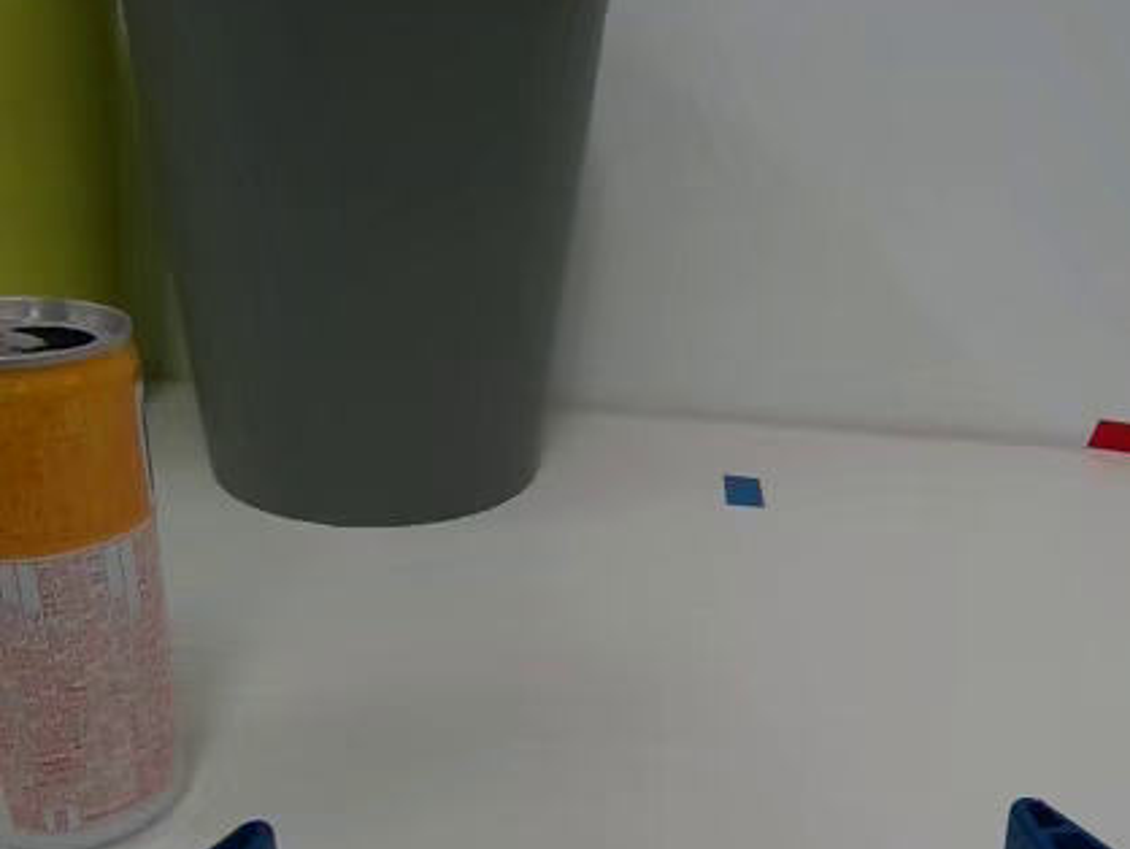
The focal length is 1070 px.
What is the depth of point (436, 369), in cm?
43.7
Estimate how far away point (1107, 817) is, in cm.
32.5
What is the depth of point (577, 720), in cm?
34.8
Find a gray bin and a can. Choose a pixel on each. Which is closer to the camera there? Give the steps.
Gray bin: pixel (366, 212), depth ≈ 39.5 cm
Can: pixel (87, 723), depth ≈ 25.6 cm
Compare the depths: 25.6 < 39.5
Closer to the camera: can
